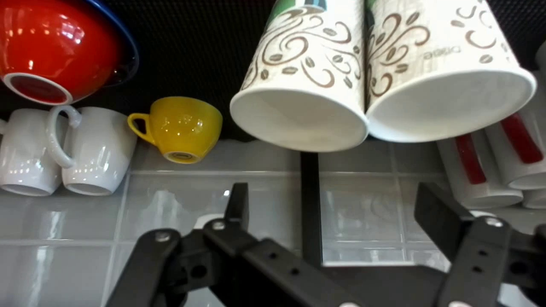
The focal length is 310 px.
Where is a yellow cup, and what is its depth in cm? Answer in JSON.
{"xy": [185, 128], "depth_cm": 38.0}
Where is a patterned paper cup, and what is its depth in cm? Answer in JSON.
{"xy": [303, 64], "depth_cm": 16.6}
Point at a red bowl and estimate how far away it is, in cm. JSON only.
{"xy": [59, 46], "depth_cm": 23.2}
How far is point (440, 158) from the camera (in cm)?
47.4
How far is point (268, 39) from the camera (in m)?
0.187
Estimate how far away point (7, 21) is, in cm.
22.3
